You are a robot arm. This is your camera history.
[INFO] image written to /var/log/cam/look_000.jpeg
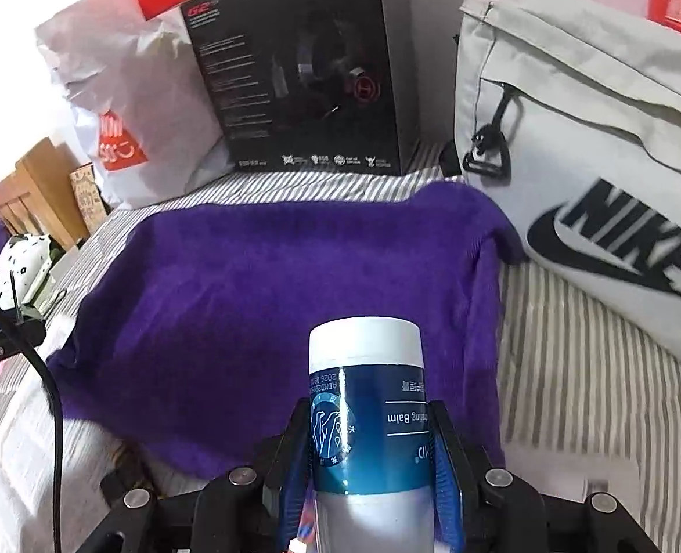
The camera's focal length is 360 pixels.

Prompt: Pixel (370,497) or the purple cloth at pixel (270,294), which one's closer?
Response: Pixel (370,497)

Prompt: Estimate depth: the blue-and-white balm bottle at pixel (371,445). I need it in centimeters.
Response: 8.3 cm

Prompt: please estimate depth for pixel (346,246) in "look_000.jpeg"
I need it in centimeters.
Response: 28.2 cm

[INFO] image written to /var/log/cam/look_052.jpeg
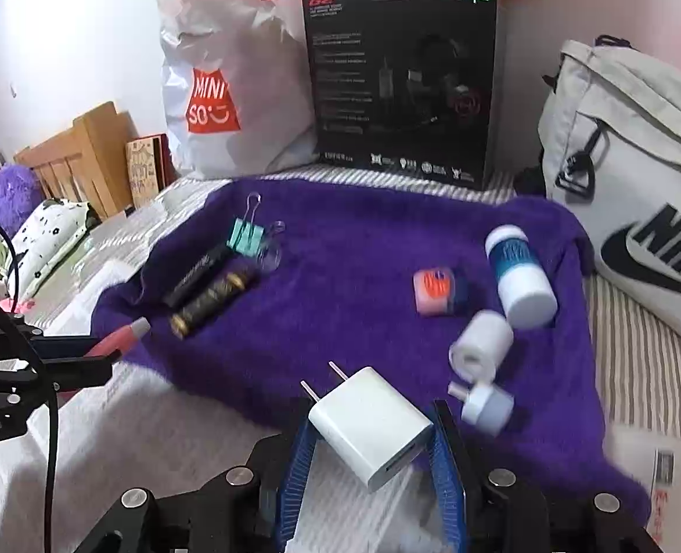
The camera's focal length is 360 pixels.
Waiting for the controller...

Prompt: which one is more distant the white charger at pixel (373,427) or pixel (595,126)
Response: Pixel (595,126)

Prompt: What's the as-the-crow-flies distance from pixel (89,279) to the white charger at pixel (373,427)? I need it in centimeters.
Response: 39.1 cm

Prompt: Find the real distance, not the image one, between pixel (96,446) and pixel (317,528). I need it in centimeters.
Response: 16.3 cm

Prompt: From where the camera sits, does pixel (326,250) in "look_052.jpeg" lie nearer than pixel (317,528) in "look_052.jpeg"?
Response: No

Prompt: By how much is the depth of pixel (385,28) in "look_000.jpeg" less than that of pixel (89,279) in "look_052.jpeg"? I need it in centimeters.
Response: 9.7 cm

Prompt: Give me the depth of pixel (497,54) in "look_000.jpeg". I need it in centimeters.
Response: 18.7 cm

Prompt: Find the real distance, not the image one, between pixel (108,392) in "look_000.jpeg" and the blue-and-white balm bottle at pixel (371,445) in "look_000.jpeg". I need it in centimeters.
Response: 25.6 cm

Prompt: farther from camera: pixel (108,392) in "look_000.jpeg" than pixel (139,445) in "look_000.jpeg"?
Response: Yes

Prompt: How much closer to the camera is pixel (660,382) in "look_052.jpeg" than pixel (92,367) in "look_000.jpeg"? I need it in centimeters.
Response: 8.4 cm

